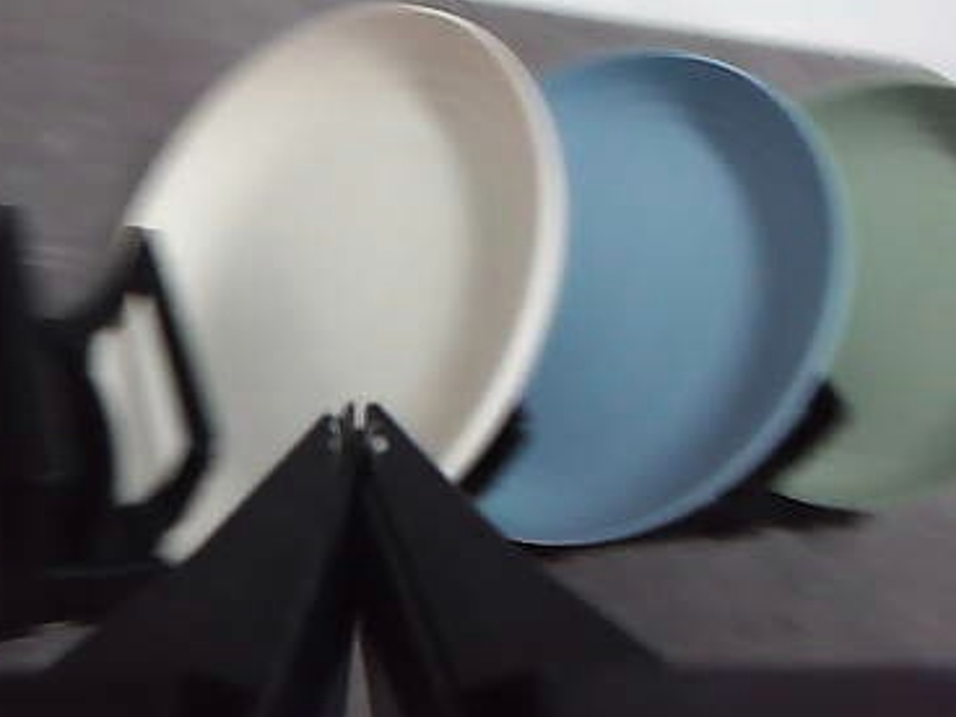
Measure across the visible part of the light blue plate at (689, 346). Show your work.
Real span ≈ 18.0 cm
Edges: (644, 530), (714, 62)
Span in pixels = √((714 - 644)² + (530 - 62)²) = 473 px
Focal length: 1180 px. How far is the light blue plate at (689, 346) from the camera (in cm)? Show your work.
Depth = focal length · real span / span in pixels = 1180 · 18.0 / 473 = 44.9 cm
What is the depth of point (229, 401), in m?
0.43
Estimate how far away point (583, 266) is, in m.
0.48
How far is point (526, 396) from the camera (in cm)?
47.1
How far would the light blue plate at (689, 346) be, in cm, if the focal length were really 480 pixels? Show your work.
Depth = focal length · real span / span in pixels = 480 · 18.0 / 473 = 18.3 cm
